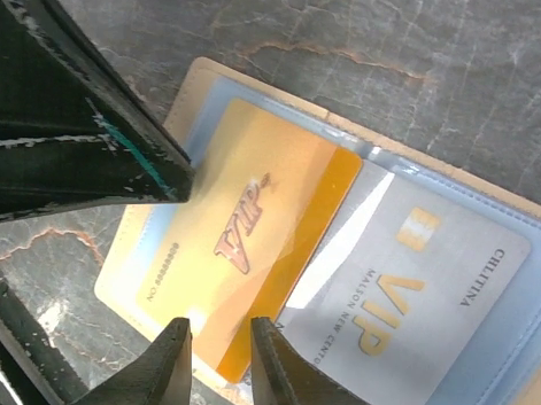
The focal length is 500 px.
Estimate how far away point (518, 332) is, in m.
0.135
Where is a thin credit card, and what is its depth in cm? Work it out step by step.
Location: (411, 269)
Opposite edges: (319, 247), (472, 334)
Size in the image = sqrt((472 - 319)^2 + (334 - 247)^2) = 176 px
Physical size ≈ 5.2 cm
Distance from the camera = focal length * physical size / size in the image = 500 * 5.2 / 176 = 14.8 cm
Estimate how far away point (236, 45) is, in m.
0.178
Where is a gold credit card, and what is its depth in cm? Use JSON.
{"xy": [265, 165], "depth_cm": 17.3}
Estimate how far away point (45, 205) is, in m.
0.153
